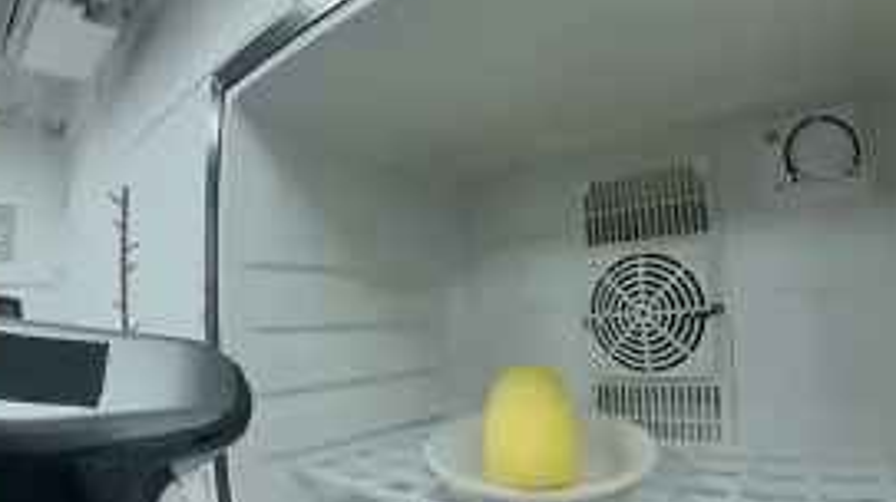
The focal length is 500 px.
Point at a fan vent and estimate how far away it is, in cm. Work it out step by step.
Pixel: (649, 305)
Edge pixels: (605, 269), (690, 354)
Apparent size = sqrt((690 - 605)**2 + (354 - 269)**2) = 120 px
Actual size ~ 8.1 cm
Distance = focal length * actual size / apparent size = 500 * 8.1 / 120 = 33.8 cm
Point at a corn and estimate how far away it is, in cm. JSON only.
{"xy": [533, 427], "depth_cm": 21.0}
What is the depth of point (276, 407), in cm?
29.7
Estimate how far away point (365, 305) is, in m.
0.360
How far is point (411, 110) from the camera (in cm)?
31.5
